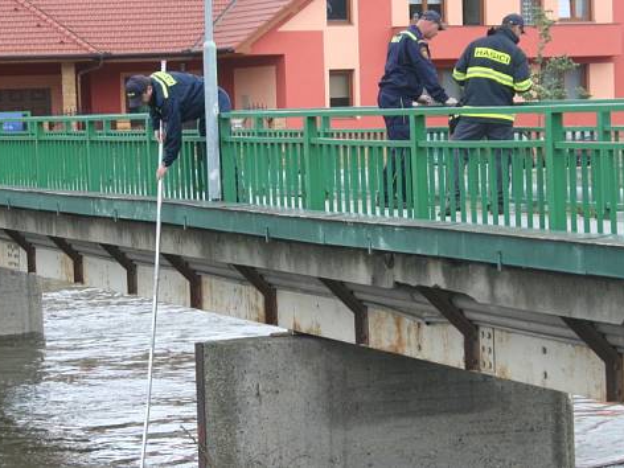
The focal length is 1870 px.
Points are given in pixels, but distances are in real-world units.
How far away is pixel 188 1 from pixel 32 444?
28047mm

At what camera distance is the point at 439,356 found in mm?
13538

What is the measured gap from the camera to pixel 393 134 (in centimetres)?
1418

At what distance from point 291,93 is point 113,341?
16.4 m

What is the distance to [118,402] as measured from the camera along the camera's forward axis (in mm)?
23613

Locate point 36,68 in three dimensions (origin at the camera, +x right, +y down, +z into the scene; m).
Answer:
(-6.87, -4.14, 46.57)

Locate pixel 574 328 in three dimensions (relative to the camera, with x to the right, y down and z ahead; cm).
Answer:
(157, 57, 1120)

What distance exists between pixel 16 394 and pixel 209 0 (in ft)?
37.6

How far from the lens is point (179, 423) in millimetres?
21612

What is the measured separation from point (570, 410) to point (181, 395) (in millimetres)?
8115

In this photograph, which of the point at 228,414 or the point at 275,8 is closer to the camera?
the point at 228,414

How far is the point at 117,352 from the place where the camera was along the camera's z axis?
1121 inches

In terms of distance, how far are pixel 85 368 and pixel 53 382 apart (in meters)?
0.92

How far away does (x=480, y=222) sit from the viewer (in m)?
12.5

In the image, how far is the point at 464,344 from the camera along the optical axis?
13061 millimetres

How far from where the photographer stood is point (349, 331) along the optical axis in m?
14.8

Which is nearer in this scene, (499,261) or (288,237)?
(499,261)

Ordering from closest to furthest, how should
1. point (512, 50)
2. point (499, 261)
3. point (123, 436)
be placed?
point (499, 261) < point (512, 50) < point (123, 436)

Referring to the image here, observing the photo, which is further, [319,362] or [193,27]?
[193,27]

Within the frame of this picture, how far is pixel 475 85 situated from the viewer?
13.7 metres

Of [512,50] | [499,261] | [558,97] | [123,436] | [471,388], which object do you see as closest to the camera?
[499,261]

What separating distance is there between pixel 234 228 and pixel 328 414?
2.02 metres

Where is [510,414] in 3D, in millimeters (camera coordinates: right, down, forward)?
(1754, 1591, 16466)
